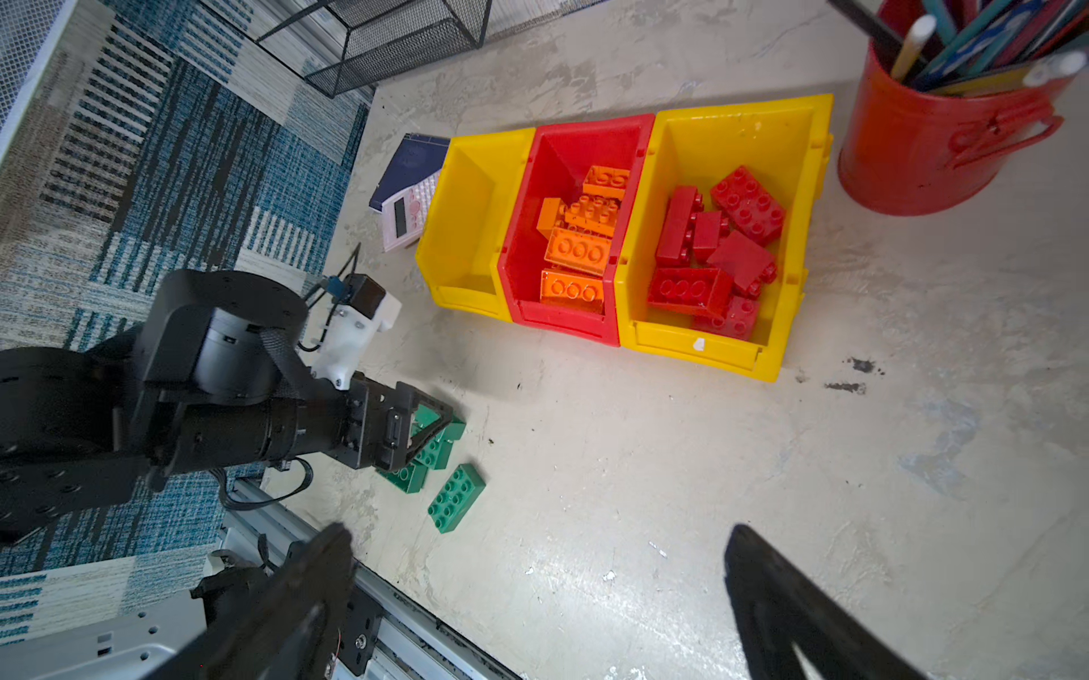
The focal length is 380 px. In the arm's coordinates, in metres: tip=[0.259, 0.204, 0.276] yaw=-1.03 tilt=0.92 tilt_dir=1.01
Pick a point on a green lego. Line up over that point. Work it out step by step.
Green lego: pixel (451, 504)
Spot straight below the gripper: (699, 495)
Offset right in the image: about -0.245 m
Offset up in the image: about -0.013 m
Image right, in the arm's axes = (cos(yaw), sin(yaw)) = (cos(-1.03), sin(-1.03)) = (0.515, -0.857)
Image up, in the arm's axes = (-sin(yaw), cos(yaw)) = (0.857, 0.515)
Move = offset right * image right + offset up * image up = -0.245 * (0.515, -0.857) + (-0.013) * (0.857, 0.515) = (-0.137, 0.203) m
Goal = tip + move = (0.259, 0.204) + (-0.137, 0.203) = (0.122, 0.407) m
Length of the move = sqrt((-0.137)^2 + 0.203^2) = 0.245 m
Already lined up (within 0.02 m)? 0.245 >= 0.02, so no
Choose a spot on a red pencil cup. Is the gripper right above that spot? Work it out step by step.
Red pencil cup: pixel (928, 147)
Spot straight below the gripper: (699, 495)
Offset right in the image: about 0.161 m
Offset up in the image: about 0.185 m
Image right, in the arm's axes = (cos(yaw), sin(yaw)) = (cos(-1.03), sin(-1.03)) = (0.515, -0.857)
Image up, in the arm's axes = (-sin(yaw), cos(yaw)) = (0.857, 0.515)
Move = offset right * image right + offset up * image up = 0.161 * (0.515, -0.857) + 0.185 * (0.857, 0.515) = (0.241, -0.043) m
Goal = tip + move = (0.259, 0.204) + (0.241, -0.043) = (0.500, 0.161) m
Length of the move = sqrt(0.241^2 + (-0.043)^2) = 0.245 m
Lined up (within 0.02 m)? 0.245 >= 0.02, so no
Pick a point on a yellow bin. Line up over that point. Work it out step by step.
Yellow bin: pixel (773, 137)
Spot straight below the gripper: (699, 495)
Offset right in the image: about 0.093 m
Offset up in the image: about 0.243 m
Image right, in the arm's axes = (cos(yaw), sin(yaw)) = (cos(-1.03), sin(-1.03)) = (0.515, -0.857)
Image up, in the arm's axes = (-sin(yaw), cos(yaw)) = (0.857, 0.515)
Move = offset right * image right + offset up * image up = 0.093 * (0.515, -0.857) + 0.243 * (0.857, 0.515) = (0.256, 0.045) m
Goal = tip + move = (0.259, 0.204) + (0.256, 0.045) = (0.515, 0.249) m
Length of the move = sqrt(0.256^2 + 0.045^2) = 0.260 m
Already lined up (within 0.02 m)? 0.260 >= 0.02, so no
